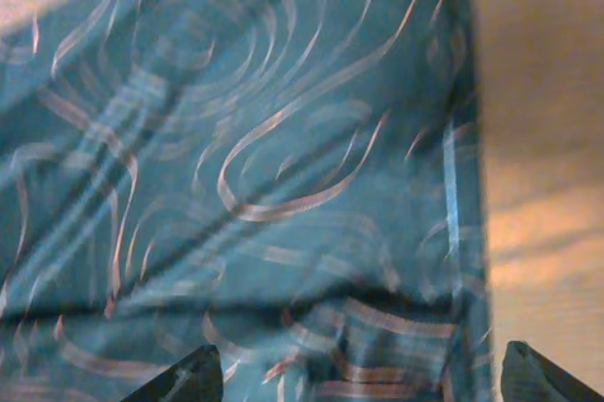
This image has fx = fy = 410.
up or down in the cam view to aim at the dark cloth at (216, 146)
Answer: Up, in the camera frame.
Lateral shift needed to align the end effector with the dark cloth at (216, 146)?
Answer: Maybe 7.8 centimeters to the left.
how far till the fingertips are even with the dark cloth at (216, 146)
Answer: Close to 15.0 centimeters.
